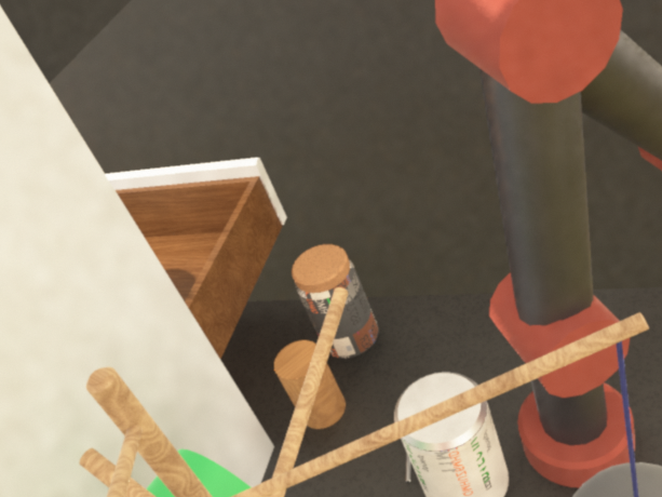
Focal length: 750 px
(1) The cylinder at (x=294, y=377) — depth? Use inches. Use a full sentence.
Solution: The cylinder at (x=294, y=377) has a depth from the camera of 27.5 inches.
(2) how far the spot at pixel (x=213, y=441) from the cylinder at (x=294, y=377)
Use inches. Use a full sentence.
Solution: The 3D distance between the spot at pixel (x=213, y=441) and the cylinder at (x=294, y=377) comes to 3.8 inches.
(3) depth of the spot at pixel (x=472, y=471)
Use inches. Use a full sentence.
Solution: Looking through the camera, the spot at pixel (x=472, y=471) is about 23.0 inches away.
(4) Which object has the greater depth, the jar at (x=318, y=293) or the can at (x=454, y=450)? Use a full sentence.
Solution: As for the jar at (x=318, y=293) and the can at (x=454, y=450), the farther away is the jar.
